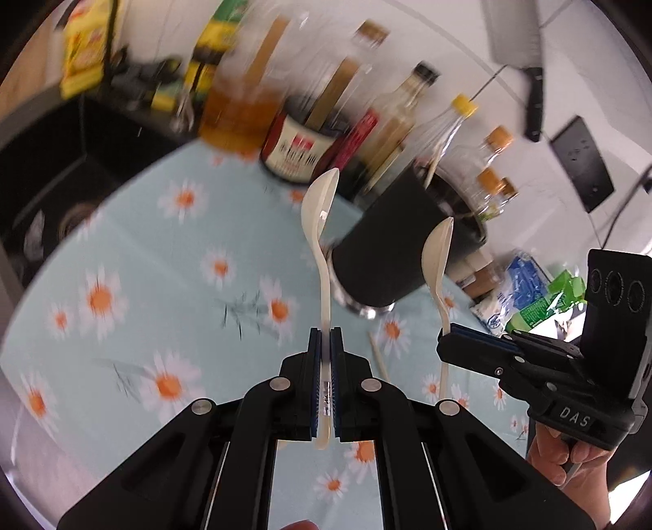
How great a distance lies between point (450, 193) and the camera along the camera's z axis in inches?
9.80

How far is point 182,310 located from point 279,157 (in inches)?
9.15

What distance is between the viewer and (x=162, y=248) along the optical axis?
219mm

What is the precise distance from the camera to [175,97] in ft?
0.975

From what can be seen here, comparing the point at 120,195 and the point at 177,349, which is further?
the point at 120,195

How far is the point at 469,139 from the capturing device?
0.300 m

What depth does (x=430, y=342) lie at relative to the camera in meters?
0.335

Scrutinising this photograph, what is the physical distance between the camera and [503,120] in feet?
0.837

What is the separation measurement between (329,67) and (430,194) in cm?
22.9

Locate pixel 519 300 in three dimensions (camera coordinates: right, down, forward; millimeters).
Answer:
(401, 58, 409)

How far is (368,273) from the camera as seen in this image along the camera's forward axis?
0.259m

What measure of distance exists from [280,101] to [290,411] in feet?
1.199

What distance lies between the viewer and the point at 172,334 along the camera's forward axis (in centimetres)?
18.9

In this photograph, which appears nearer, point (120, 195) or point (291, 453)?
point (291, 453)

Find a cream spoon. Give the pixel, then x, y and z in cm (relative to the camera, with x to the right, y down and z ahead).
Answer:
(320,204), at (-0.3, -3.6, 13.0)

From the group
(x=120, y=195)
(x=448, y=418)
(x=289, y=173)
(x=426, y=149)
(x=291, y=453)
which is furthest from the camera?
(x=289, y=173)

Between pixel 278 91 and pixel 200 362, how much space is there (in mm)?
340

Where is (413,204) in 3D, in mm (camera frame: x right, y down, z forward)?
(72, -57, 196)
